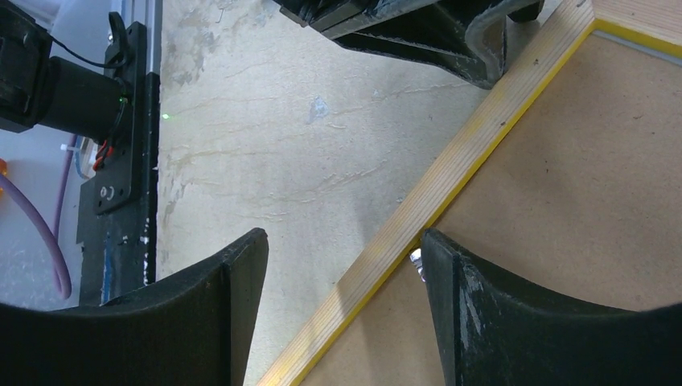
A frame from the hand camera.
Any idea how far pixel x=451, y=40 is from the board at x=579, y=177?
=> 6.8cm
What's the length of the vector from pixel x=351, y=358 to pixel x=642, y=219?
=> 12.8cm
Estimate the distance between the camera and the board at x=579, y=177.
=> 12.6cm
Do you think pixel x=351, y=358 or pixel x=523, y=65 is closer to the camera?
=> Pixel x=523, y=65
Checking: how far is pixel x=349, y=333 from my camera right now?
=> 16.7cm
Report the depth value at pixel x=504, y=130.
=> 14.0cm
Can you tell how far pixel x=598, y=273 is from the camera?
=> 11.8cm
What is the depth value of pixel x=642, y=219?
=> 11.4cm
